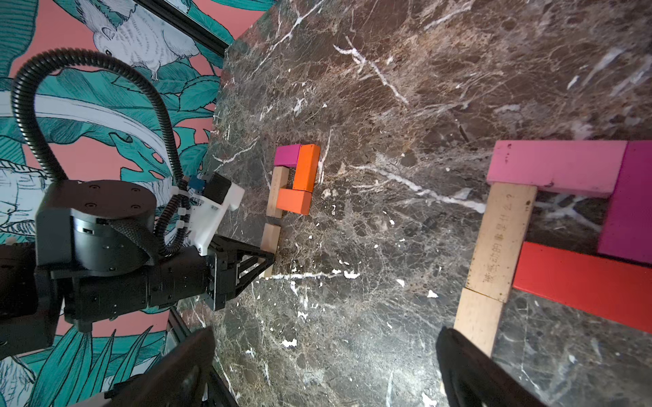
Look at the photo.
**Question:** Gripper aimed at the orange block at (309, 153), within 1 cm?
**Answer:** No

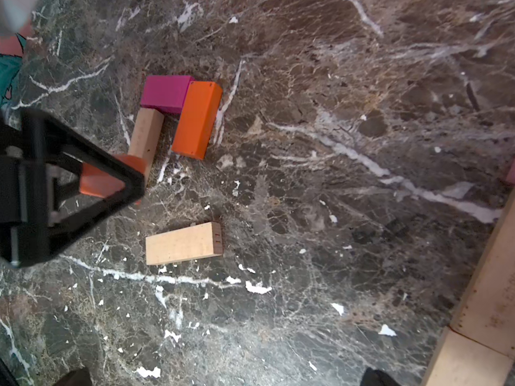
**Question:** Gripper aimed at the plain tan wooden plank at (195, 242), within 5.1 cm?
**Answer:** Yes

